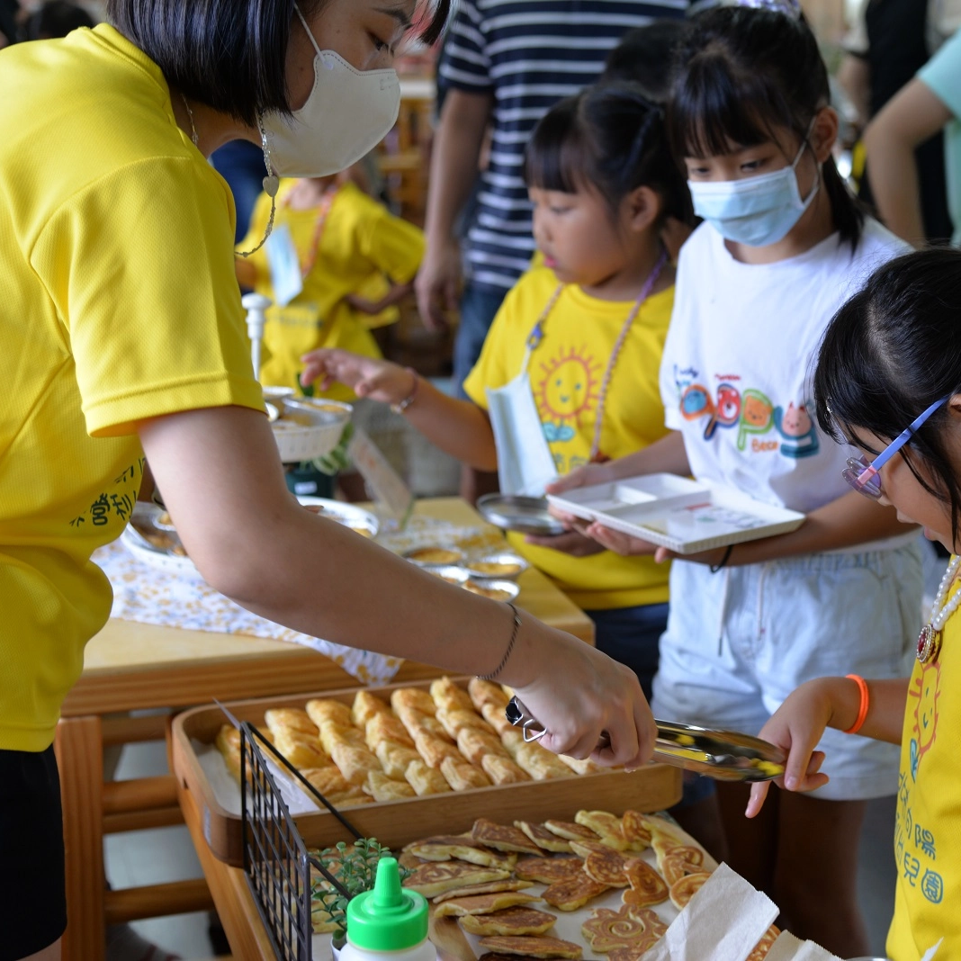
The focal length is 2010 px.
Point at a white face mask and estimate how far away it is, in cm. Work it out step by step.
Pixel: (332, 117)
Edge pixels: (274, 170), (391, 67)
Span in pixels = √((391 − 274)² + (170 − 67)²) = 156 px
Real span ≈ 10.1 cm
Distance from the camera = focal length × real span / span in pixels = 2010 × 10.1 / 156 = 130.1 cm
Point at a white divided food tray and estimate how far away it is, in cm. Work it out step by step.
Pixel: (678, 511)
Edge pixels: (548, 499), (802, 523)
Span in pixels = √((802 − 548)² + (523 − 499)²) = 255 px
Real span ≈ 23.5 cm
Distance from the camera = focal length × real span / span in pixels = 2010 × 23.5 / 255 = 185.2 cm
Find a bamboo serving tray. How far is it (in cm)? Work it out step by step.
Pixel: (414, 809)
Edge pixels: (176, 774), (678, 800)
Span in pixels = √((678 − 176)² + (800 − 774)²) = 503 px
Real span ≈ 37.8 cm
Distance from the camera = focal length × real span / span in pixels = 2010 × 37.8 / 503 = 151.0 cm
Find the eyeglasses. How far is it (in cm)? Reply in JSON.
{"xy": [872, 468], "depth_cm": 133.7}
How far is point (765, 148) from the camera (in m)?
1.765
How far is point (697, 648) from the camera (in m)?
1.871
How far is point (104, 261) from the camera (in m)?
1.108
